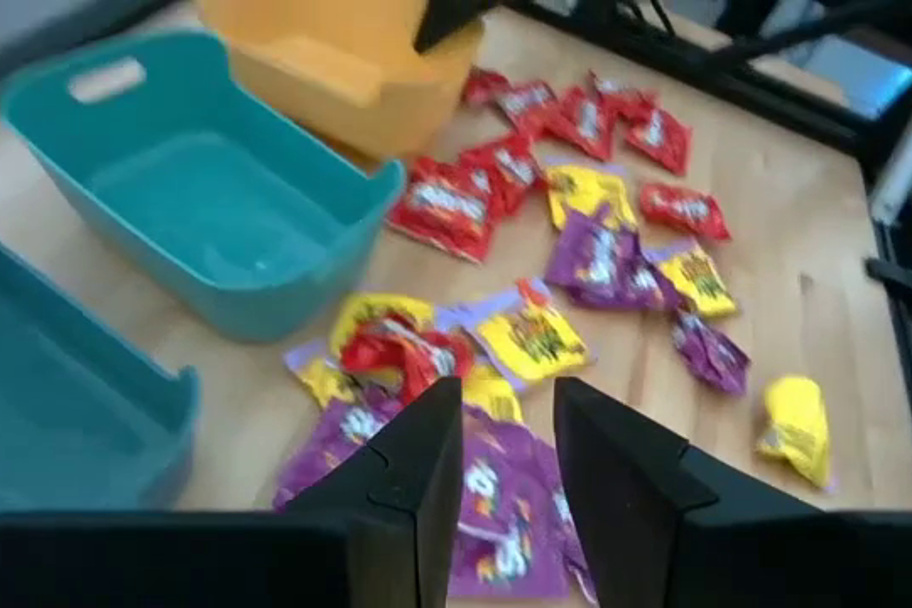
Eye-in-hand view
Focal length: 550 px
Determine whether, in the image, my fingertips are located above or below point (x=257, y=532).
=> Above.
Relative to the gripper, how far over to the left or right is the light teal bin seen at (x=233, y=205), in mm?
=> 174mm to the left.
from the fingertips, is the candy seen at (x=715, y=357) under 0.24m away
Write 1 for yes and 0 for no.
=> 0
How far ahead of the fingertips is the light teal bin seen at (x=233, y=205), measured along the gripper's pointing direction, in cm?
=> 28.8cm.
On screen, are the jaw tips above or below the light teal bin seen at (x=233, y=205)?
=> Below.
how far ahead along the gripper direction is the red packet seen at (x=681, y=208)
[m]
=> 0.395m.
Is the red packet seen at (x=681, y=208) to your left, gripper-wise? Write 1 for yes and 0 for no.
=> 0
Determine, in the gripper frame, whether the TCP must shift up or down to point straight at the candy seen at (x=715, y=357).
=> Down.
